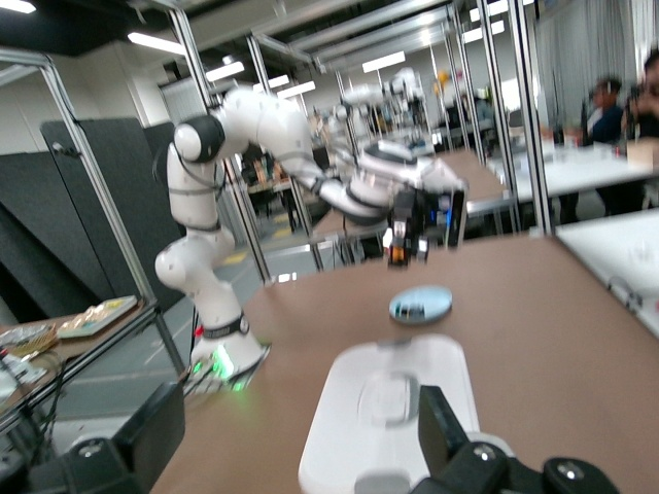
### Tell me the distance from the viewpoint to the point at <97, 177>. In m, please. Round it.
1.84 m.

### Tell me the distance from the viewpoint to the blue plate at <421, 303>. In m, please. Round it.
1.17 m.

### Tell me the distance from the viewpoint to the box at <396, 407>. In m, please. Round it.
0.58 m.

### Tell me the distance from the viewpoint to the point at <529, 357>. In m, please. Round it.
0.85 m.

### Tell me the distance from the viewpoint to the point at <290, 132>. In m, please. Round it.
0.74 m.

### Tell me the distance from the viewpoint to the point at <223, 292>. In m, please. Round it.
1.06 m.

